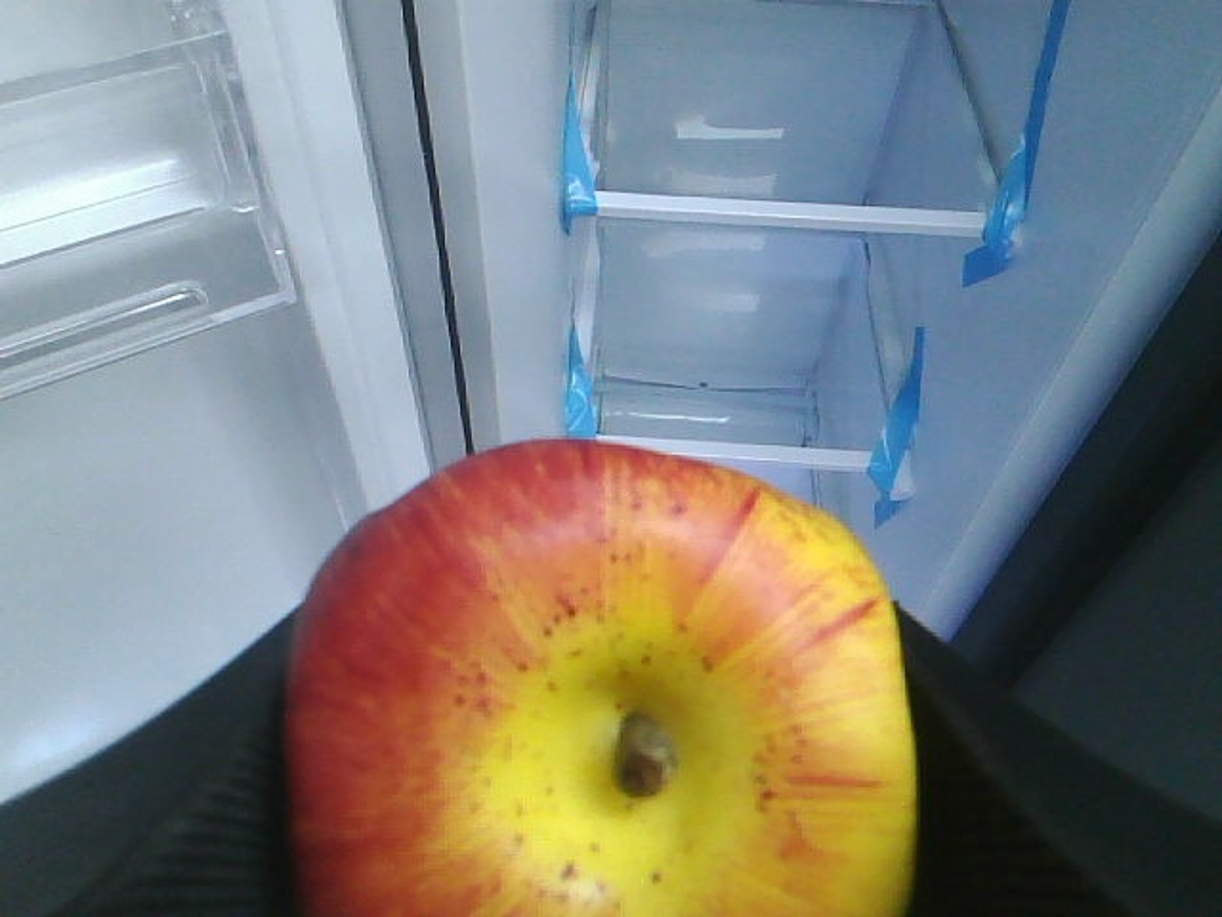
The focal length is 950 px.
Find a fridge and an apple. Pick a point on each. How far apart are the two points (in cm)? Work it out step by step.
Fridge: pixel (333, 247), depth ≈ 34.6 cm
Apple: pixel (596, 673), depth ≈ 8.8 cm
Difference in the image plane ≈ 13.4 cm
Depth difference = 34.6 - 8.8 = 25.8 cm
Distance = √(difference in the image plane² + depth difference²) = √(13.4² + 25.8²) = 29.1 cm
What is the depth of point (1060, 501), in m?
0.569
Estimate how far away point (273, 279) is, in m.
0.286
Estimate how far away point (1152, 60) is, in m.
0.461
